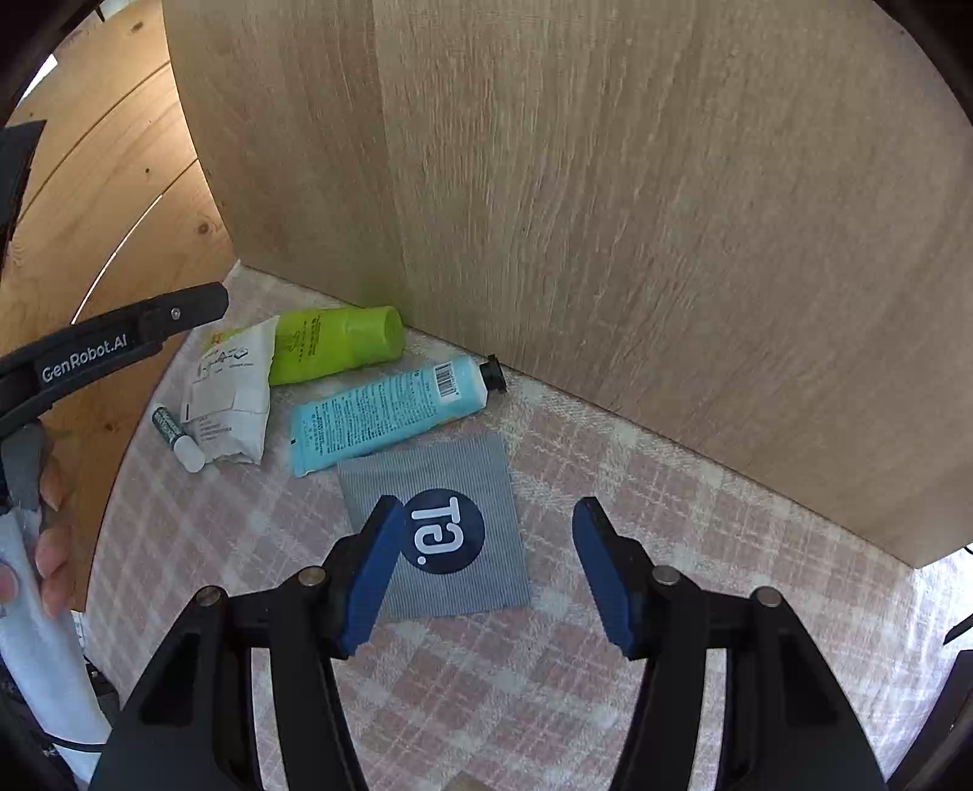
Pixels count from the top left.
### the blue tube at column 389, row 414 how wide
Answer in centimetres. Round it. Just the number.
3

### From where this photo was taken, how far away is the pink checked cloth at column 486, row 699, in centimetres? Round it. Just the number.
11

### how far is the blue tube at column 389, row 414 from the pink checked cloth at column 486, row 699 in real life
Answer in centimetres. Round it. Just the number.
12

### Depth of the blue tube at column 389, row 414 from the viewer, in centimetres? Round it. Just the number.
15

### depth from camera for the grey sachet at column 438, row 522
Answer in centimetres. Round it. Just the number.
14

